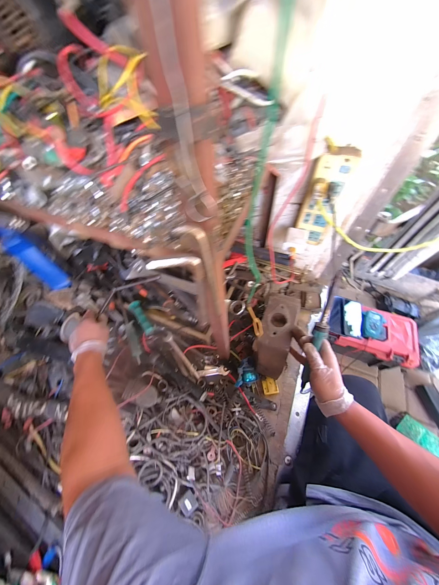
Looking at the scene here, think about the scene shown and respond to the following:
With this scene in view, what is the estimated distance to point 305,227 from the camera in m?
0.542

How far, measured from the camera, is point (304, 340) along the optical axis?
1.372 ft

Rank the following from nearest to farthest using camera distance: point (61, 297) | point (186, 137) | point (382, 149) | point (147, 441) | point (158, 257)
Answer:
point (186, 137) → point (158, 257) → point (382, 149) → point (147, 441) → point (61, 297)

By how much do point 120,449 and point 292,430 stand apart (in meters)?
0.392

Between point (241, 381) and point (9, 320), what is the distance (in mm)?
714

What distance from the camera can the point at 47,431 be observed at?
491mm

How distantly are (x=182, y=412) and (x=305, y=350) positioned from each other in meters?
0.326

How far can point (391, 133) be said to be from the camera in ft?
1.234

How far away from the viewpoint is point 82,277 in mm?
612

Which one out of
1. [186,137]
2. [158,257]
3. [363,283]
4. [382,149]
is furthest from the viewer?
[363,283]

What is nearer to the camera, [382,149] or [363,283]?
[382,149]

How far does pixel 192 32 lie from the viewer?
0.297 feet

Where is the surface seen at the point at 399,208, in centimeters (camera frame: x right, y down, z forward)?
(65.3, -30.4, 74.1)

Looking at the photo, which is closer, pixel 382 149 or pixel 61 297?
pixel 382 149

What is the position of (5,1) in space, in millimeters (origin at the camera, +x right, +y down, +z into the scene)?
(-232, -315, 222)

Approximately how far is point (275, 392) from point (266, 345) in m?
0.158

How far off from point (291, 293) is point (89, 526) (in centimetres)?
65.8

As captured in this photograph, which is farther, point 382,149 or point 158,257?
point 382,149

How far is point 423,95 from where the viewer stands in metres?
0.322

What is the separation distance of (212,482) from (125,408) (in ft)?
0.838

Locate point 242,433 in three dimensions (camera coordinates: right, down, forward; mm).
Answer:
(54, 339, 493)

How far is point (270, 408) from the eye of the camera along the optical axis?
0.524m

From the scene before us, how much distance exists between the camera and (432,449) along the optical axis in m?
0.674
